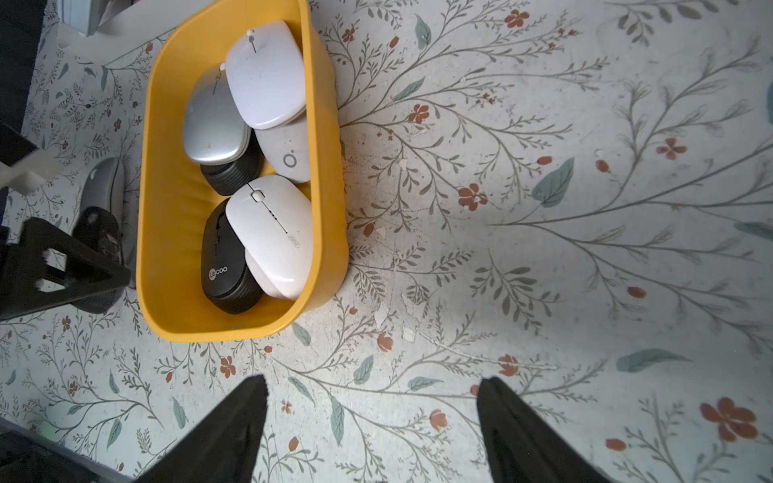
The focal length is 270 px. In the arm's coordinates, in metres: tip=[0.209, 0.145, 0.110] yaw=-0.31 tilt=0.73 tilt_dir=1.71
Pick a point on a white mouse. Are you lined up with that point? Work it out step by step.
White mouse: pixel (269, 208)
Spot straight below the gripper: (429, 340)
Error right in the picture ≈ -0.104 m
Error up in the picture ≈ 0.085 m
Picture right, in the arm's axes = (cos(yaw), sin(yaw)) = (cos(-0.31), sin(-0.31)) = (0.952, -0.305)
Picture up, in the arm's axes = (-sin(yaw), cos(yaw)) = (0.305, 0.952)
Move = error right × picture right + error up × picture up = -0.104 × (0.952, -0.305) + 0.085 × (0.305, 0.952) = (-0.073, 0.113) m
Goal = tip + move = (0.209, 0.145) + (-0.073, 0.113) = (0.136, 0.258) m
Length of the move = √((-0.073)² + 0.113²) = 0.135 m
Lined up (within 0.02 m)? 0.135 ≥ 0.02, so no
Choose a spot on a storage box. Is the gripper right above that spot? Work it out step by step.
Storage box: pixel (178, 200)
Spot straight below the gripper: (429, 340)
Error right in the picture ≈ -0.206 m
Error up in the picture ≈ 0.102 m
Picture right, in the arm's axes = (cos(yaw), sin(yaw)) = (cos(-0.31), sin(-0.31)) = (0.952, -0.305)
Picture up, in the arm's axes = (-sin(yaw), cos(yaw)) = (0.305, 0.952)
Move = error right × picture right + error up × picture up = -0.206 × (0.952, -0.305) + 0.102 × (0.305, 0.952) = (-0.165, 0.160) m
Goal = tip + move = (0.209, 0.145) + (-0.165, 0.160) = (0.044, 0.305) m
Length of the move = √((-0.165)² + 0.160²) = 0.230 m
Lined up (within 0.02 m)? 0.230 ≥ 0.02, so no
